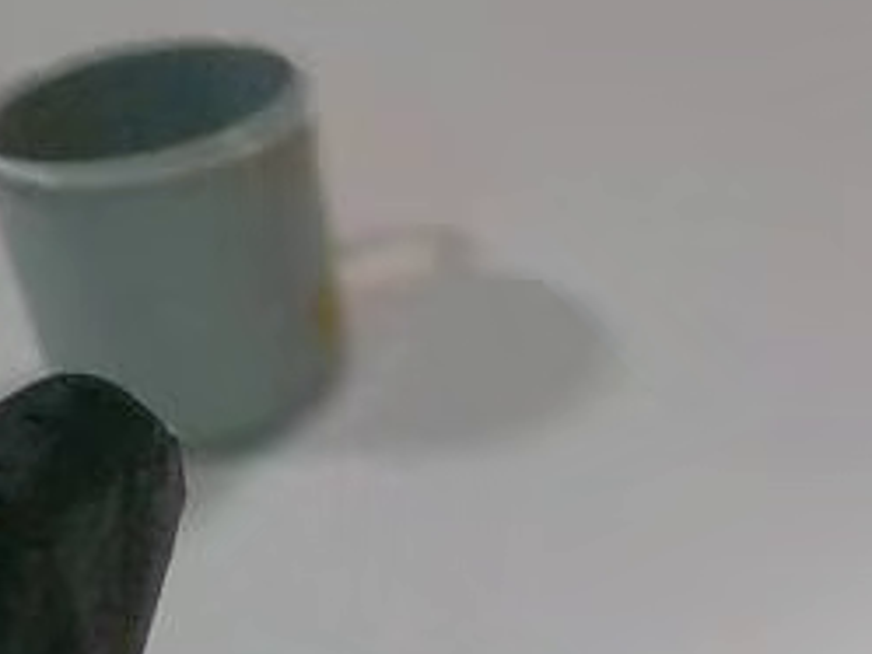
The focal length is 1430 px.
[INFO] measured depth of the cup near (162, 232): 31.9 centimeters
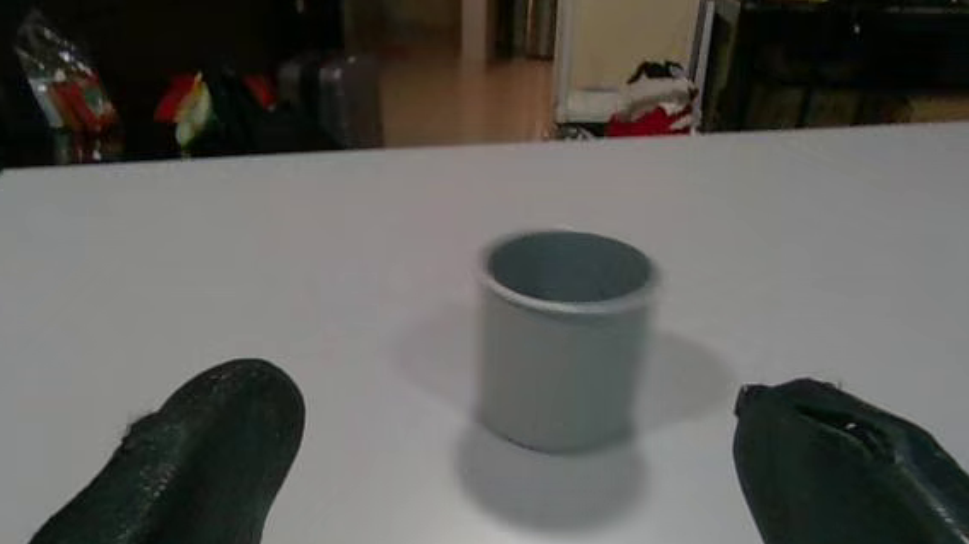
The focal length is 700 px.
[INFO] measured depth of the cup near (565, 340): 27.8 centimeters
